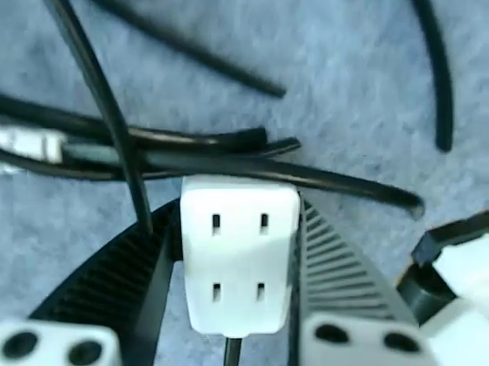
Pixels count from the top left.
The width of the white corded block located at (239,221) is three centimetres.
In camera coordinates, the white corded block located at (239,221) has a depth of eleven centimetres.
